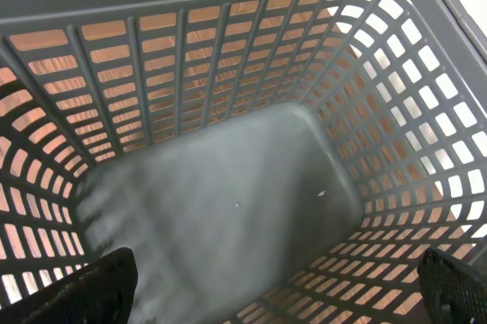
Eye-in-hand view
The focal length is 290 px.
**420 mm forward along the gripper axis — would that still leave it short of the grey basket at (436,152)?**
No

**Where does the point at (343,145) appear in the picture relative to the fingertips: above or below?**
Above

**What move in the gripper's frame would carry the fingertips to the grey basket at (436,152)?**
190 mm to the right; 67 mm down; 242 mm forward

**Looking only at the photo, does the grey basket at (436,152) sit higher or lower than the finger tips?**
Higher

